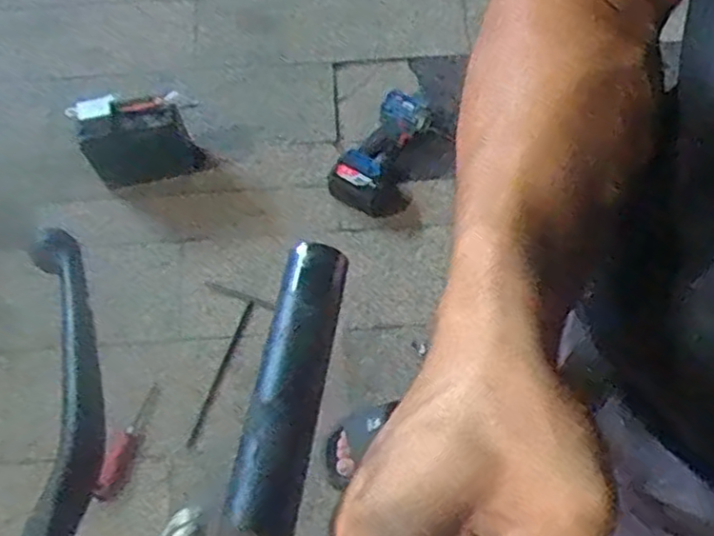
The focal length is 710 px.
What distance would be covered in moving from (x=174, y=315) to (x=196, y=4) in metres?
0.58

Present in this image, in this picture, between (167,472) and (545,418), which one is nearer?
(545,418)

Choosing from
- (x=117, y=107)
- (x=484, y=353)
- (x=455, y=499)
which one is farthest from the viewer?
(x=117, y=107)

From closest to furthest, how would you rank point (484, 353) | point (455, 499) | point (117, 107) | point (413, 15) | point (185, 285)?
point (455, 499) < point (484, 353) < point (117, 107) < point (185, 285) < point (413, 15)

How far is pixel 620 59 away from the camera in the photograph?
0.30m

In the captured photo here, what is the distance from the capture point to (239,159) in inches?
51.50

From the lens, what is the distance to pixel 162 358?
1137 millimetres

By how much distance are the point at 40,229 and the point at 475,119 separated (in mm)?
1041

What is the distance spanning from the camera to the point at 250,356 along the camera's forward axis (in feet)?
3.82

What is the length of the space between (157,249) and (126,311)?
11.3cm

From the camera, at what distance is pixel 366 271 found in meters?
1.22

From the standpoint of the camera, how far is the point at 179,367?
1139mm

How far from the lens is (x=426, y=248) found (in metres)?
1.24

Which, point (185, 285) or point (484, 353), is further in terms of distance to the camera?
point (185, 285)

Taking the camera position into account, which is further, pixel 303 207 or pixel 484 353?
pixel 303 207

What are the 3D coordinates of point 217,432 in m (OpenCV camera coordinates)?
(-0.221, 0.261, 1.117)

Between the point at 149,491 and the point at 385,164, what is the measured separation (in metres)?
0.66

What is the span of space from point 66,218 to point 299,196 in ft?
1.27

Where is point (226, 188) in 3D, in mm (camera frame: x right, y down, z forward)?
(-229, -140, 1236)

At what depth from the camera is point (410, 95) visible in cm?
131.4

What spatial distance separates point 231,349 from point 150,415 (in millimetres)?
162

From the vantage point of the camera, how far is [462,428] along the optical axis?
19.6 cm

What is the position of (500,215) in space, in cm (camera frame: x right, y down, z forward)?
(5.0, -1.8, 24.8)
